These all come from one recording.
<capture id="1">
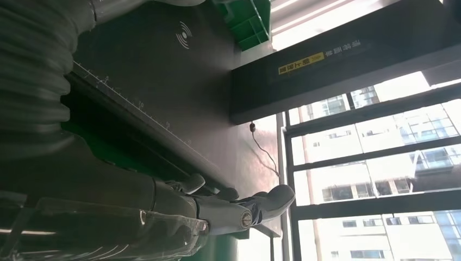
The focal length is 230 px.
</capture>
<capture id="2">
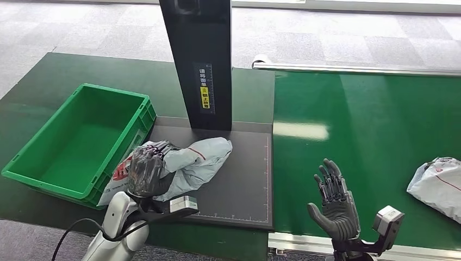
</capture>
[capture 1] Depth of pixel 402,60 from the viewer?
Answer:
36.2 centimeters
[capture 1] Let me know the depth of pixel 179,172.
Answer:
37.7 centimeters
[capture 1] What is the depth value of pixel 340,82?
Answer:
40.4 centimeters
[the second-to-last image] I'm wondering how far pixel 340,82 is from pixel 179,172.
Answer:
31.3 centimeters
